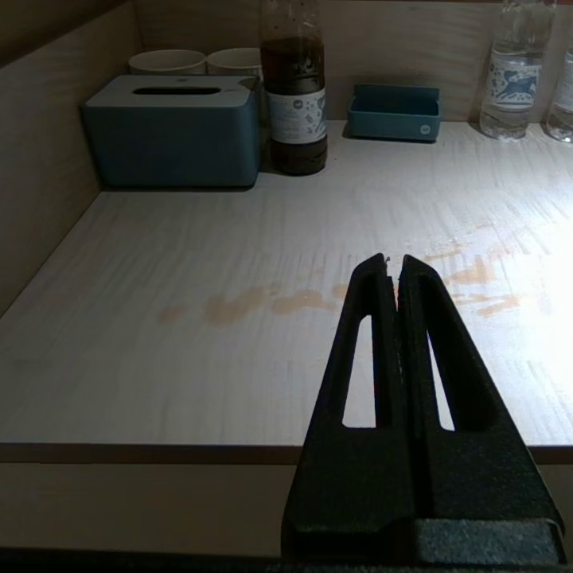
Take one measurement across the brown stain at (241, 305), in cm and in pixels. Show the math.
Real size ≈ 4.8 cm
Edges: (205, 314), (266, 300)
Apparent size = √((266 − 205)² + (314 − 300)²) = 63 px
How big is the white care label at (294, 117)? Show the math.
Real size ≈ 5.6 cm
Edges: (270, 118), (324, 116)
Apparent size = √((324 − 270)² + (118 − 116)²) = 54 px
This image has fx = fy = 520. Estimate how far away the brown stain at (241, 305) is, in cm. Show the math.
Distance = focal length × real size ÷ apparent size = 520 × 4.8 ÷ 63 = 39.6 cm
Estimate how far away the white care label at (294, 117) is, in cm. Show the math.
Distance = focal length × real size ÷ apparent size = 520 × 5.6 ÷ 54 = 53.9 cm
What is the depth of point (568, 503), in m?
0.348
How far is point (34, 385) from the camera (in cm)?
34.3
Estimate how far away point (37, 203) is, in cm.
43.5
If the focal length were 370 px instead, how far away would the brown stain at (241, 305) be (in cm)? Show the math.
Distance = focal length × real size ÷ apparent size = 370 × 4.8 ÷ 63 = 28.2 cm
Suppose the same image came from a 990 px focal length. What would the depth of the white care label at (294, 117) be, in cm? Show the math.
Distance = focal length × real size ÷ apparent size = 990 × 5.6 ÷ 54 = 102.7 cm
